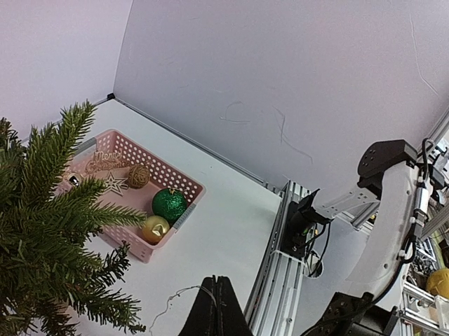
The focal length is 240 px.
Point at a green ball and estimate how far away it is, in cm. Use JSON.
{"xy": [169, 203], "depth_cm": 49.2}
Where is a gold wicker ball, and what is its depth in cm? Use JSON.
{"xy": [139, 173], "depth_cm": 54.4}
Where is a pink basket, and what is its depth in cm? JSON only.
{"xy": [111, 141], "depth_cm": 57.7}
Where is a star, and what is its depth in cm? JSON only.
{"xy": [114, 185], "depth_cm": 54.1}
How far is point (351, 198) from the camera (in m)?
0.410
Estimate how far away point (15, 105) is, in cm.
45.7
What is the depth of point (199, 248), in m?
0.512
